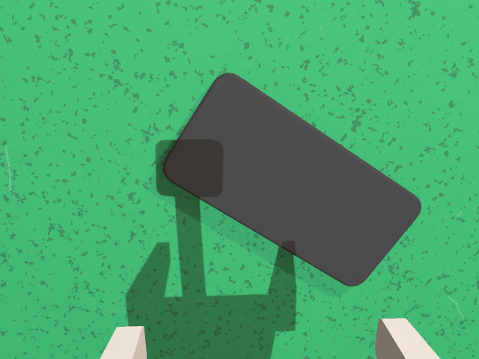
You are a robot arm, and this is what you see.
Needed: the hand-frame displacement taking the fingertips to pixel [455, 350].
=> right by 0.159 meters, down by 0.138 meters, forward by 0.148 meters
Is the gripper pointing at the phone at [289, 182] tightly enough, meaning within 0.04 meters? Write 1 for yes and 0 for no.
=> 1
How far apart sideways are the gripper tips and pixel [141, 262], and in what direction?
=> left by 0.066 meters
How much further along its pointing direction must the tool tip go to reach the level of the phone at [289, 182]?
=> ~0.142 meters
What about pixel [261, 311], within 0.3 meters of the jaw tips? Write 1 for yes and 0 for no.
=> 1
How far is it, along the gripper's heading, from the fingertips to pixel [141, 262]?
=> ~0.147 meters
